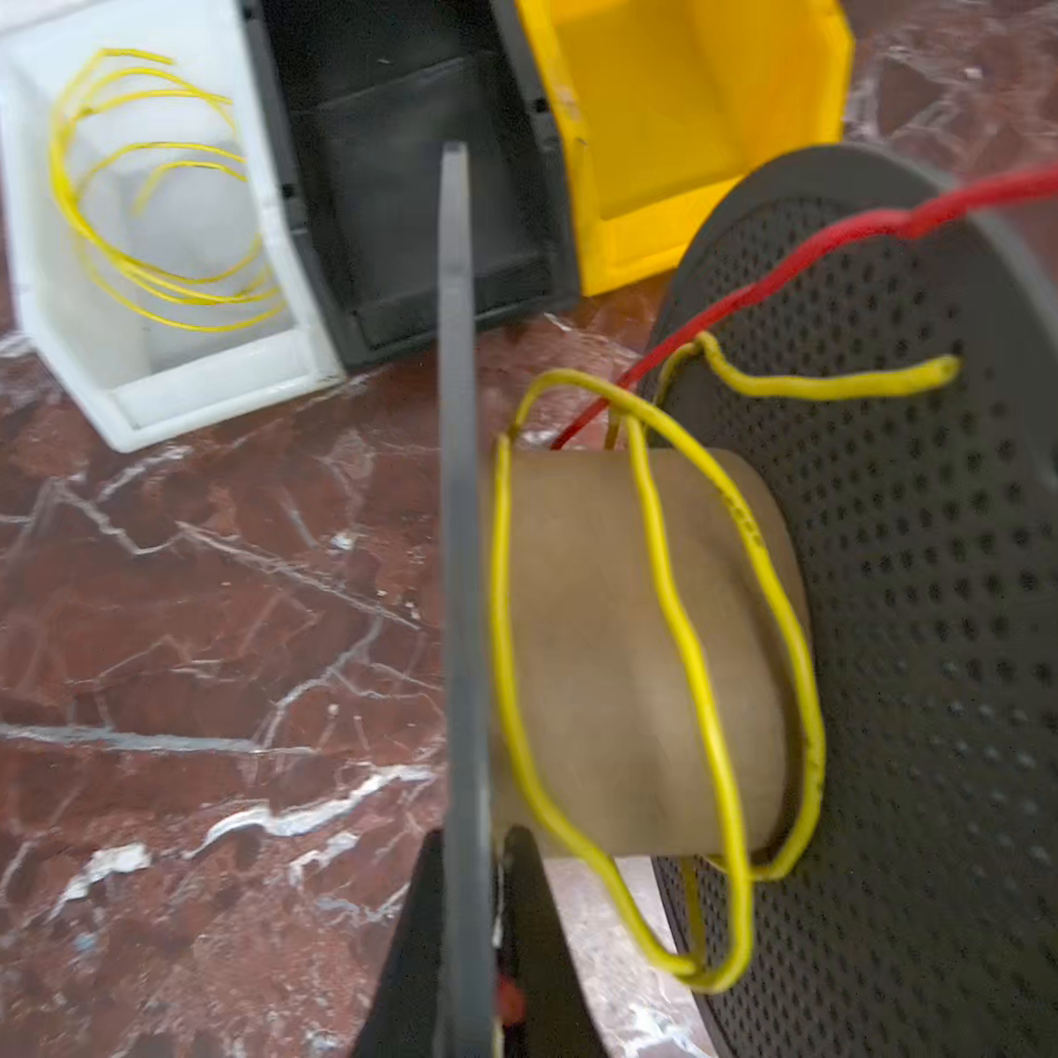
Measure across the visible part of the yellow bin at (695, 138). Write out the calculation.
Physical span ≈ 12.5 cm
Edge pixels: (560, 146), (849, 80)
Span in the image = √((849 − 560)² + (146 − 80)²) = 296 px
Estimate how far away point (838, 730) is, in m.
0.103
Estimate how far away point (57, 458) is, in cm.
33.2
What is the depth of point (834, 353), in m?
0.101
